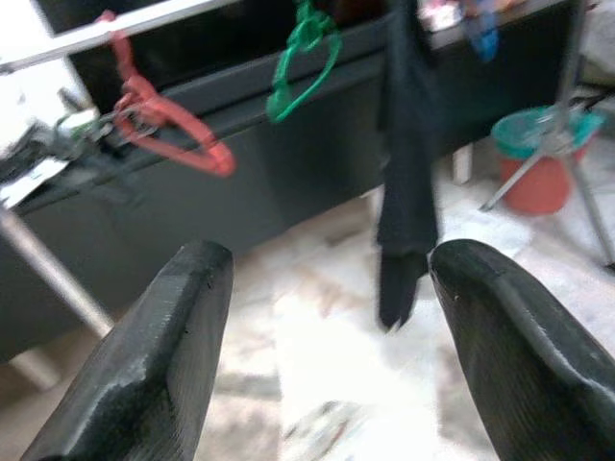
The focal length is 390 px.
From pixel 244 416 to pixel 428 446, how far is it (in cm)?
40.5

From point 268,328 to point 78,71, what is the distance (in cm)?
82.1

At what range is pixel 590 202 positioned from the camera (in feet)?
3.09

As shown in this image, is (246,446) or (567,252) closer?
(246,446)

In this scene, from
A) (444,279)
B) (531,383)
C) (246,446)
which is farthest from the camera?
(246,446)

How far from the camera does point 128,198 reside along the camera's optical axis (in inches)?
34.81

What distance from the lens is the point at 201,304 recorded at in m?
0.07

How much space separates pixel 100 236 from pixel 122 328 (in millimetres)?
957

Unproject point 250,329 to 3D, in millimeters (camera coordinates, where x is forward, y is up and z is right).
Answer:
(1105, -282, -175)

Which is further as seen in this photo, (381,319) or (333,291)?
(333,291)

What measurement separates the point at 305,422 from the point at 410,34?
783 mm

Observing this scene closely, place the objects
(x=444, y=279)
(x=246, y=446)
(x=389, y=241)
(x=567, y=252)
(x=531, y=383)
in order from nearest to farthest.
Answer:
(x=531, y=383) → (x=444, y=279) → (x=389, y=241) → (x=246, y=446) → (x=567, y=252)

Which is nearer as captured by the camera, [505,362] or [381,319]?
[505,362]

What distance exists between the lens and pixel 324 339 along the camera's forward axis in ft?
3.37

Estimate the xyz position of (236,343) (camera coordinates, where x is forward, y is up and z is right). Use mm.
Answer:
(1076, -312, -208)

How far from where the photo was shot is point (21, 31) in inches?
37.58

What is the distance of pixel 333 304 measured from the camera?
3.666 ft

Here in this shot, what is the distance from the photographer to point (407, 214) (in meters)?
0.62

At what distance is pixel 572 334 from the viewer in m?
0.06

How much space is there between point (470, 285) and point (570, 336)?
2.2 cm

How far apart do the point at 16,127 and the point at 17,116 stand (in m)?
0.03

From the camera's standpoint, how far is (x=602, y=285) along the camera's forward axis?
38.63 inches

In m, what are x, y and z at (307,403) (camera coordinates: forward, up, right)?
(0.893, -0.398, -0.012)
